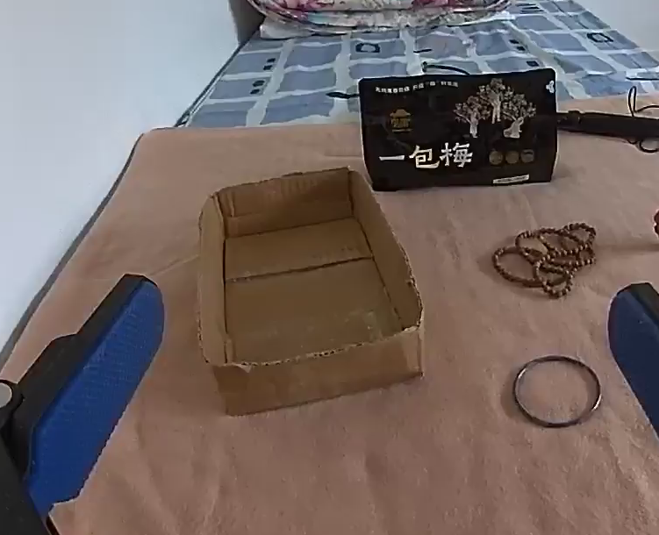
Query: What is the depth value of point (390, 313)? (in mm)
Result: approx. 493 mm
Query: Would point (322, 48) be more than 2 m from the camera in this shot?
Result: no
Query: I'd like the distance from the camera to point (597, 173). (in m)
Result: approx. 0.634 m
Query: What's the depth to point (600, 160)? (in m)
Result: approx. 0.657 m
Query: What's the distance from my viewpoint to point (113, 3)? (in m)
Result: approx. 0.705 m
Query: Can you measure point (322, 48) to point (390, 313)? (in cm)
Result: approx. 94.1 cm
